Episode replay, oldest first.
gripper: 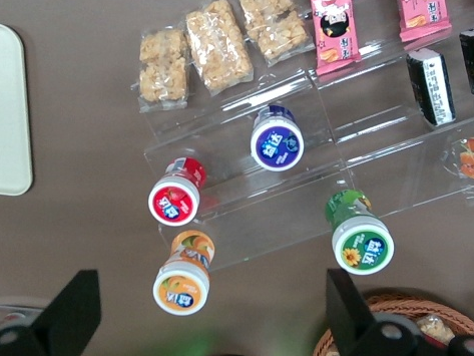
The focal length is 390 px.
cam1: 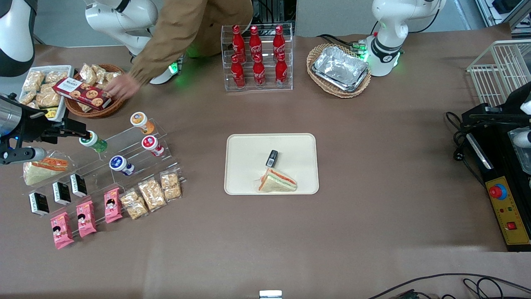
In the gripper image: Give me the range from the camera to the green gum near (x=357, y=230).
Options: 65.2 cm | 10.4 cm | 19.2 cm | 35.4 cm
35.4 cm
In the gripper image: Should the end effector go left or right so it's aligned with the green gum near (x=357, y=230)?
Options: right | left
right
